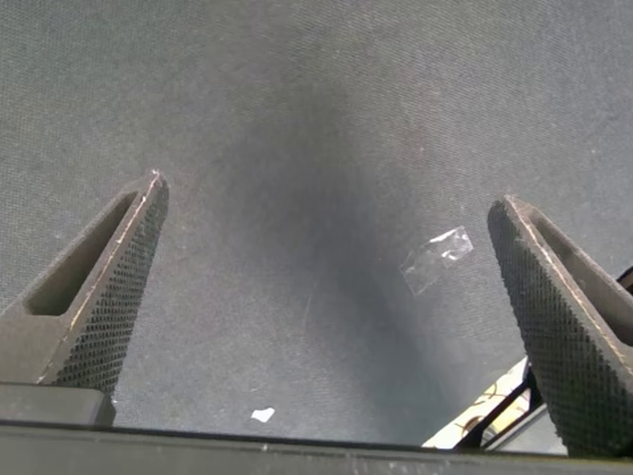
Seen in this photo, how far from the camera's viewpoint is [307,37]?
0.26 metres

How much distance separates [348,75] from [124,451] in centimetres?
26.3

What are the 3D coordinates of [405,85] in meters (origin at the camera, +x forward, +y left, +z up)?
(0.289, -0.059, 0.102)

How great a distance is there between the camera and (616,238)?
0.38 metres

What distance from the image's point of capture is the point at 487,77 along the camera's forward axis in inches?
12.13

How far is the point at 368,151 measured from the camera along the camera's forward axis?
0.29 meters

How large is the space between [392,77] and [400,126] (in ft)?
0.11

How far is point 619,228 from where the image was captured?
15.03 inches

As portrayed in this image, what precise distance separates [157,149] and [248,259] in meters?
0.09

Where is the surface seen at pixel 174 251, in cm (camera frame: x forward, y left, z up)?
(26.3, 9.0, -0.9)

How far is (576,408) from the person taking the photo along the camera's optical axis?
3.37 inches

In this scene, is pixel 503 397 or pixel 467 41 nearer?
pixel 467 41

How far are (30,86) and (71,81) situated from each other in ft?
0.07

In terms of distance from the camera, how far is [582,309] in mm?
86

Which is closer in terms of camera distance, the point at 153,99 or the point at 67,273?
the point at 67,273

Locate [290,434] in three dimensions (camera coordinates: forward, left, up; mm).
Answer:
(327, 20, -152)

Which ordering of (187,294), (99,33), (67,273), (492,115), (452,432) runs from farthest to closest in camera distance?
(452,432) → (492,115) → (187,294) → (99,33) → (67,273)

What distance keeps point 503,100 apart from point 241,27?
0.19 m

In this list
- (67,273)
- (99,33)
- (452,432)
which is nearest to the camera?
(67,273)

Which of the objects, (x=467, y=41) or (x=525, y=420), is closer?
(x=467, y=41)

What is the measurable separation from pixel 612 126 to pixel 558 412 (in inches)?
13.57

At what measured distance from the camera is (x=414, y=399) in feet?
1.18

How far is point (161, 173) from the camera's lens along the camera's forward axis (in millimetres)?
250
